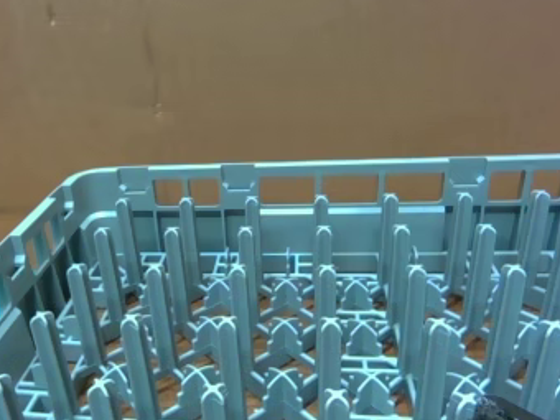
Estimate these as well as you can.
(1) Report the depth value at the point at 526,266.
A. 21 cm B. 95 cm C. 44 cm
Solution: C
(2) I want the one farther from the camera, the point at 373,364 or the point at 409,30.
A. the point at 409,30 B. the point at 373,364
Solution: A
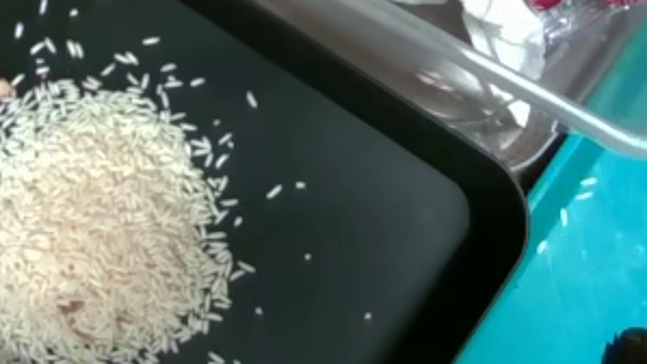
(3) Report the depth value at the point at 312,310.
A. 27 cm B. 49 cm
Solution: A
